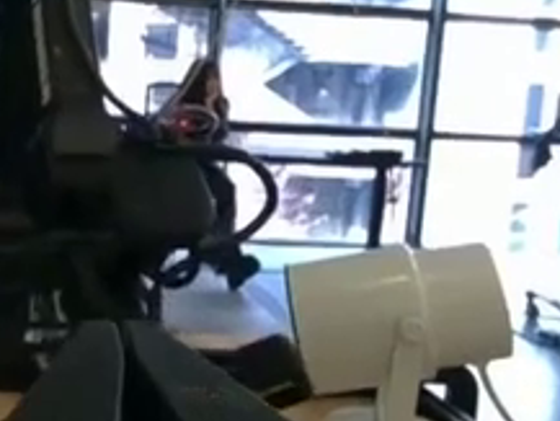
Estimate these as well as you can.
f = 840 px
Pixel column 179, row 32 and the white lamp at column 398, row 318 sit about 12.5ft from each other.
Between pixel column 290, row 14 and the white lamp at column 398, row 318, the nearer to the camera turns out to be the white lamp at column 398, row 318.
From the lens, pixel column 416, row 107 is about 15.3ft away.
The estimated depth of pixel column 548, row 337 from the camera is 13.4ft.
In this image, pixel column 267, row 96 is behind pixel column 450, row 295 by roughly 12.5ft.
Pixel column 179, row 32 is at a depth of 14.1ft.
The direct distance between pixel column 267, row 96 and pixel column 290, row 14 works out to 1.4ft.
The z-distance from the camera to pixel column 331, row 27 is 14.8ft.
